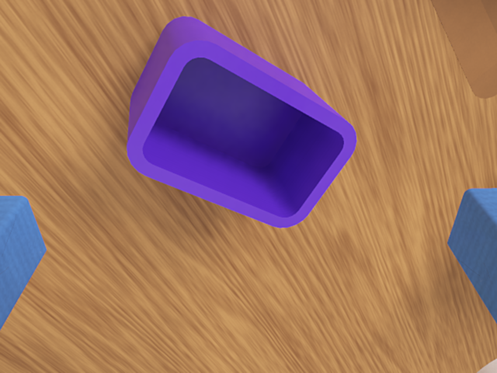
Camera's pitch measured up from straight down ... 33°
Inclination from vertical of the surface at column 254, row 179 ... 0°
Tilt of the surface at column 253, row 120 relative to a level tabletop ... 0°
